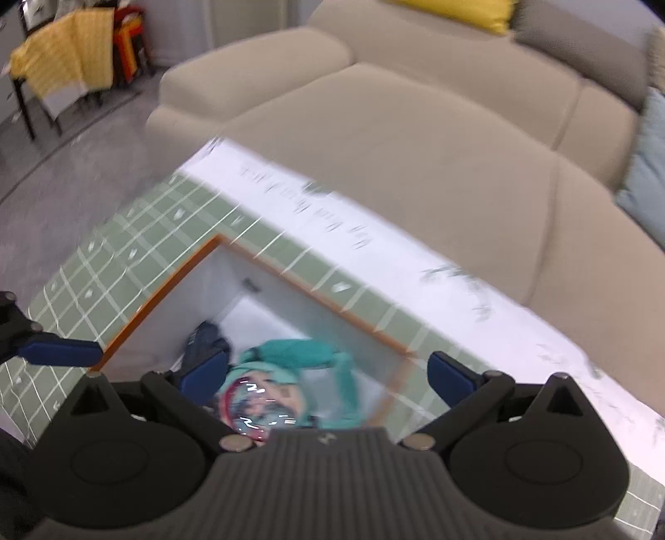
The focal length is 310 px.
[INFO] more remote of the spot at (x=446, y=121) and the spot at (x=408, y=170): the spot at (x=446, y=121)
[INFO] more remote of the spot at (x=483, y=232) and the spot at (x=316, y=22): the spot at (x=316, y=22)
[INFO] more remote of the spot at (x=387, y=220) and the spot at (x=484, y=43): the spot at (x=484, y=43)
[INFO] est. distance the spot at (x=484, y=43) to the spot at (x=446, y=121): 38.1 cm
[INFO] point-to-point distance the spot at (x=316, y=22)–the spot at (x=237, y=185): 90.7 cm
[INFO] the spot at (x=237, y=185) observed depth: 49.1 cm
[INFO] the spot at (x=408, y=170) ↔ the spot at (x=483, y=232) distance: 17.9 cm
